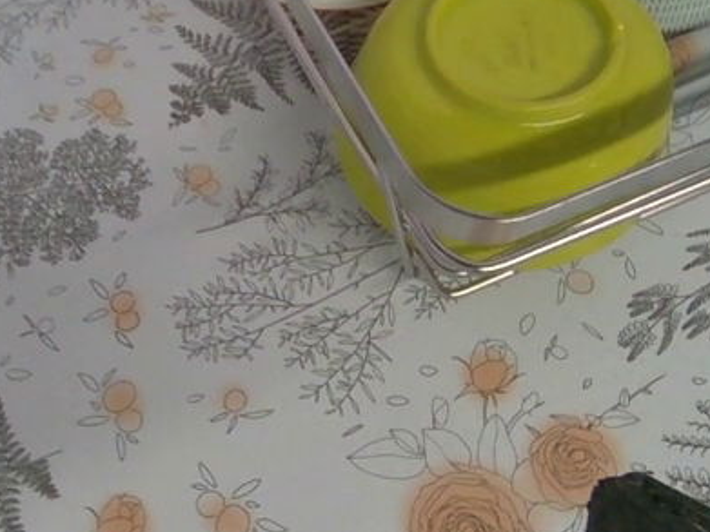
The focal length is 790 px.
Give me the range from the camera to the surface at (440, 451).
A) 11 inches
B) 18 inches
A)
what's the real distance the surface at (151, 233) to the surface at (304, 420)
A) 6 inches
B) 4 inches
B)
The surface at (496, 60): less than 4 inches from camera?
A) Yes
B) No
B)
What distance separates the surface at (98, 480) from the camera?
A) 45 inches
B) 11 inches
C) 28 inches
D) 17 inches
B)
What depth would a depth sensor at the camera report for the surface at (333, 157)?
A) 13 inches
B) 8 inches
A)
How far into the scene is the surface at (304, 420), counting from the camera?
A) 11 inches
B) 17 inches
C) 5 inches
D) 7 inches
A)
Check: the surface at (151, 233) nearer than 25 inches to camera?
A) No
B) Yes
B)
